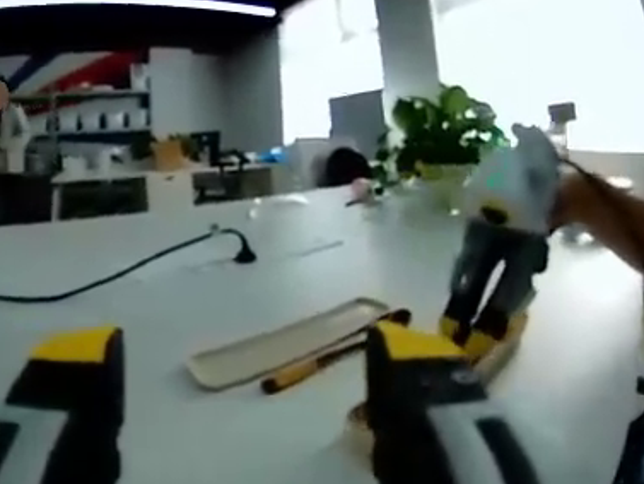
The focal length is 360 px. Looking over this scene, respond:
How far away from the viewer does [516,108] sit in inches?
85.37

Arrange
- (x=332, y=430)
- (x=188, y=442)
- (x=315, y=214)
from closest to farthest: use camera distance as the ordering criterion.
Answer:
(x=188, y=442), (x=332, y=430), (x=315, y=214)

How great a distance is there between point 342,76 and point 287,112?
1.042 metres

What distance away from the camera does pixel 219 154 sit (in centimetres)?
307.0

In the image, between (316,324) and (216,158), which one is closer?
(316,324)

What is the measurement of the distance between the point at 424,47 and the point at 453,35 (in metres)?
0.290

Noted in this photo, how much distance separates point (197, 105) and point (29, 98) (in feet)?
8.256

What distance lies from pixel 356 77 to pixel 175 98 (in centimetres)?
282.9

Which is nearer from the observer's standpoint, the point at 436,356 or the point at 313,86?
the point at 436,356

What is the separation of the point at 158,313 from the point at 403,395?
1.299ft

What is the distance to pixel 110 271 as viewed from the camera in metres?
0.527

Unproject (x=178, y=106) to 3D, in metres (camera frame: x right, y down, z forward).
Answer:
(-2.059, -1.937, 4.607)

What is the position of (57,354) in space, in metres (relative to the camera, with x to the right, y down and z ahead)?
(-0.069, 0.036, 0.075)

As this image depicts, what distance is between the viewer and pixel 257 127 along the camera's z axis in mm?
4789

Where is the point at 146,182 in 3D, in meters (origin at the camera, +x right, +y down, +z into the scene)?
(-1.450, -0.467, 2.673)

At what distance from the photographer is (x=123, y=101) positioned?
4.078m

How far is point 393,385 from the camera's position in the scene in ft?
0.277

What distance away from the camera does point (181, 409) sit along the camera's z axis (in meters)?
0.252

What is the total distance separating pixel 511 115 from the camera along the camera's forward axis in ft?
7.261

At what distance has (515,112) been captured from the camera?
7.183ft

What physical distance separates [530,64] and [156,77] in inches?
185.68

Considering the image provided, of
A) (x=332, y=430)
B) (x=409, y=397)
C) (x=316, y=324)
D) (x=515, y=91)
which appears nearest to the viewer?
(x=409, y=397)

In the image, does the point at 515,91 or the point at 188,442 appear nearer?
the point at 188,442
